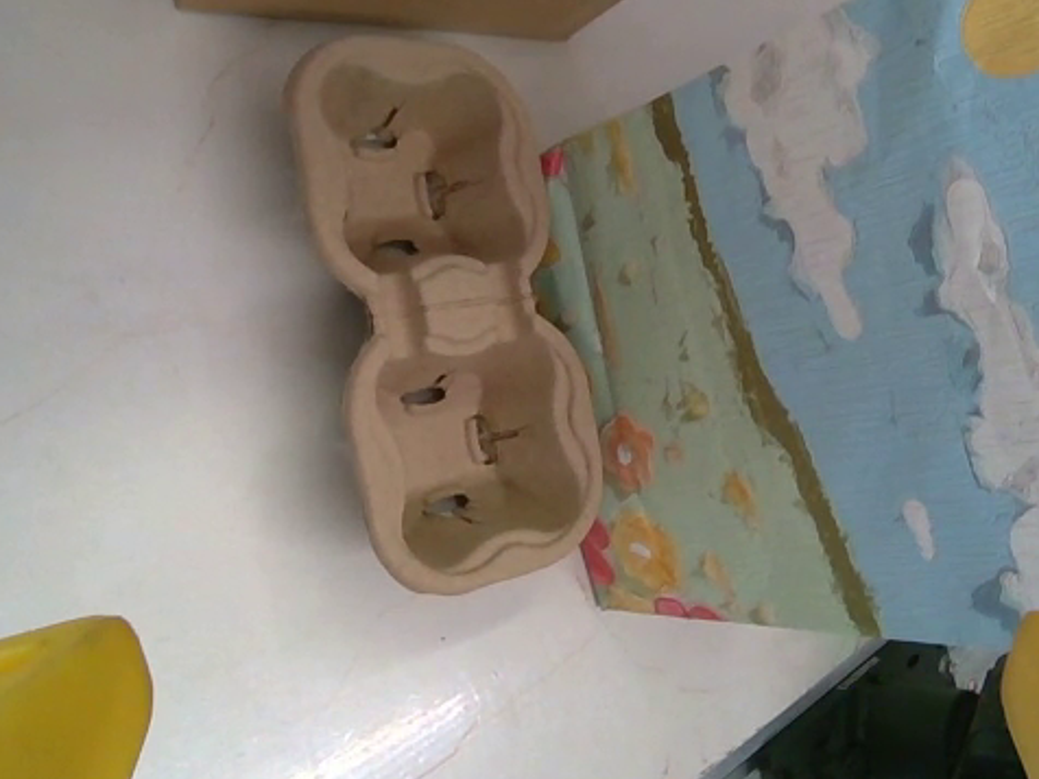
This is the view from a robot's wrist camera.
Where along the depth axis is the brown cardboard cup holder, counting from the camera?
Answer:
36.8 centimeters.
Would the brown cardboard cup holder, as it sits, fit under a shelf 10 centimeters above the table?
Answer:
yep
